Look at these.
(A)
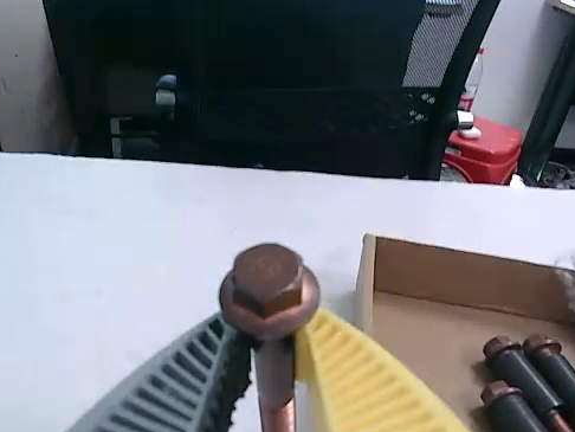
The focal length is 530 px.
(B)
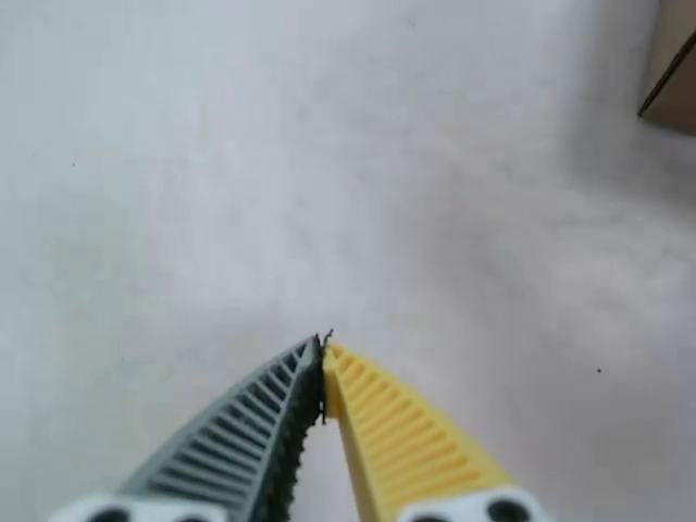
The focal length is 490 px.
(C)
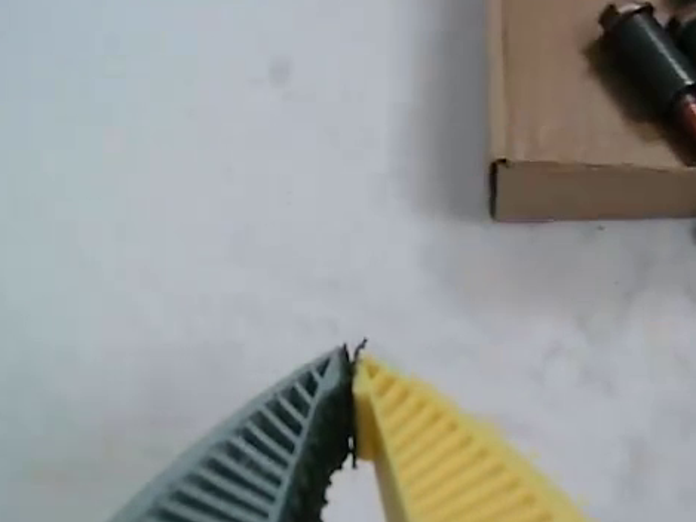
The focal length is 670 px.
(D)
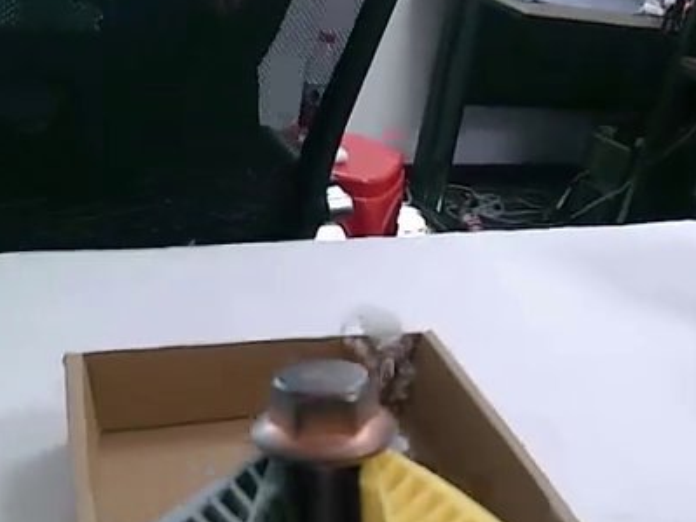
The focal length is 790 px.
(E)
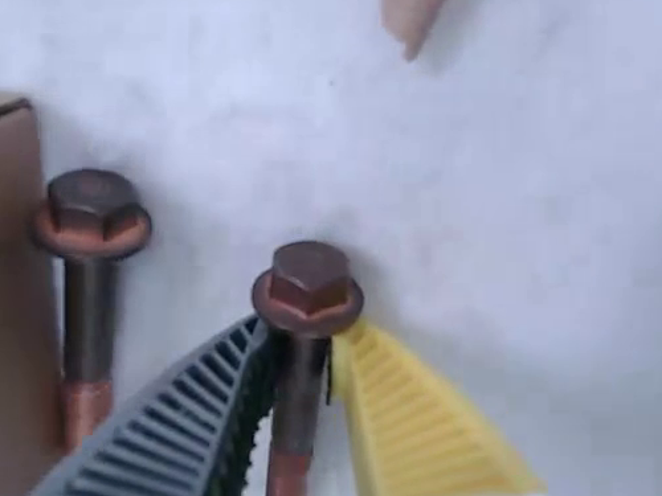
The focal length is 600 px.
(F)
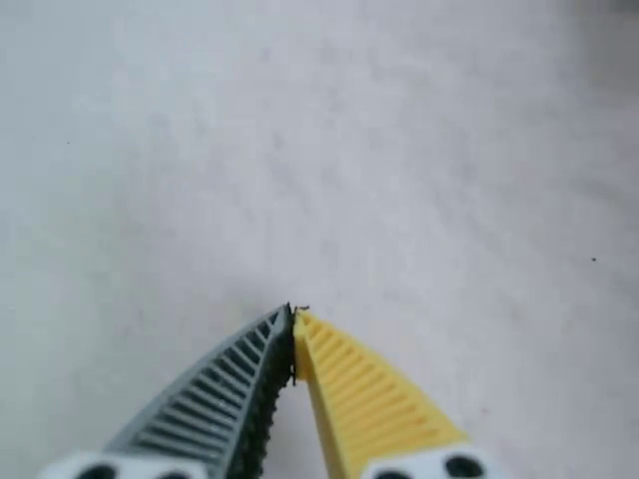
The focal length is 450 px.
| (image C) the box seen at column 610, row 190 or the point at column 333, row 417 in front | The point at column 333, row 417. |
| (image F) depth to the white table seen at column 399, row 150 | 0.183 meters. |
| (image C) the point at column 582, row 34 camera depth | 0.281 meters. |
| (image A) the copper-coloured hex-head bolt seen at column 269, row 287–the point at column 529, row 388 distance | 0.241 meters. |
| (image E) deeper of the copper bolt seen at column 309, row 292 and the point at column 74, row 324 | The point at column 74, row 324. |
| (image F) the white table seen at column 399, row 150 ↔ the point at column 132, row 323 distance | 0.135 meters. |
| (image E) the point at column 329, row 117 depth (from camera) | 0.128 meters. |
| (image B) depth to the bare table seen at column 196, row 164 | 0.223 meters. |
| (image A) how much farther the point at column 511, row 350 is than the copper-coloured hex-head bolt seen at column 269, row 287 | 0.203 meters. |
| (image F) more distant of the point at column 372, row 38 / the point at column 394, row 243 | The point at column 372, row 38. |
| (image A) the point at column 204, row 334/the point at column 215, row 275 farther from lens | The point at column 215, row 275. |
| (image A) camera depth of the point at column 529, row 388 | 0.293 meters. |
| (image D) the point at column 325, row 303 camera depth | 0.503 meters. |
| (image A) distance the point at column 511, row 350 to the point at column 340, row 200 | 0.227 meters. |
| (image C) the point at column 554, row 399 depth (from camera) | 0.225 meters. |
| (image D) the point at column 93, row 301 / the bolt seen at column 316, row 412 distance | 0.368 meters. |
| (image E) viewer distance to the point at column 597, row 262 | 0.153 meters. |
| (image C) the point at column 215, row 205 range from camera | 0.289 meters. |
